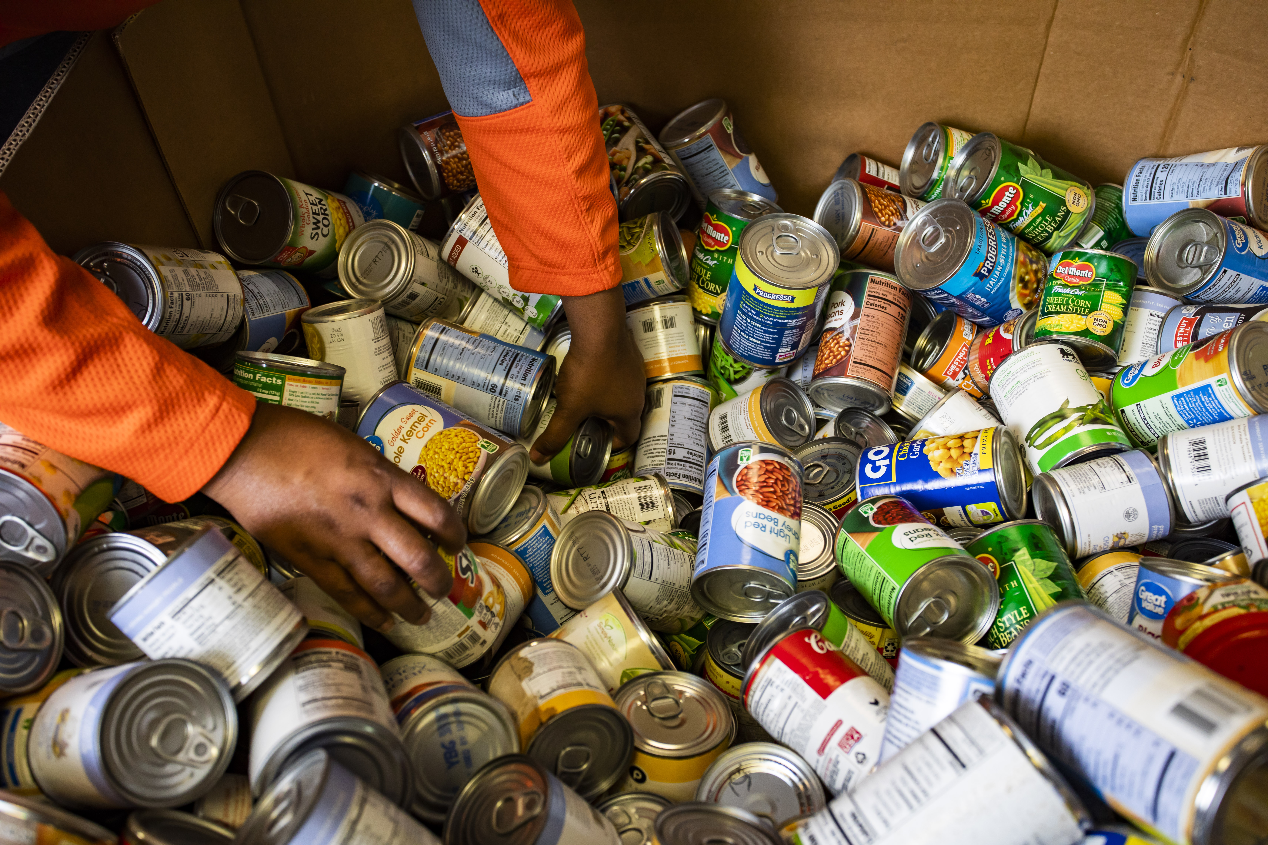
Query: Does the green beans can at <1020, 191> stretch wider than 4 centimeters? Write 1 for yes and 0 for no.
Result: 1
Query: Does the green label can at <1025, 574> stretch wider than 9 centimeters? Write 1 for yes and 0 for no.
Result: 0
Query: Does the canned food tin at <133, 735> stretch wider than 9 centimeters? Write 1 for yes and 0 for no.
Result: 0
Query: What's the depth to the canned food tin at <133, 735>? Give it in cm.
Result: 41.2
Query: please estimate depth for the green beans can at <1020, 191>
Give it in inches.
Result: 29.5
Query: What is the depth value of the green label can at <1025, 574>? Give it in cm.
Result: 56.0
